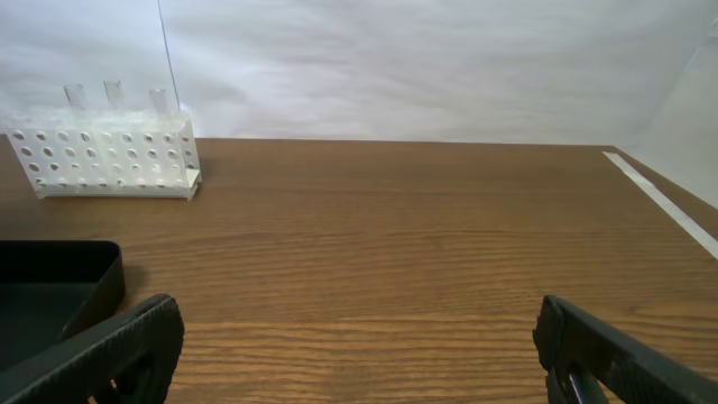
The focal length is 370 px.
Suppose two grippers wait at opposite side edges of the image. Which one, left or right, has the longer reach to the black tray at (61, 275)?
right
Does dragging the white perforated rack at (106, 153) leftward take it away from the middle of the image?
yes
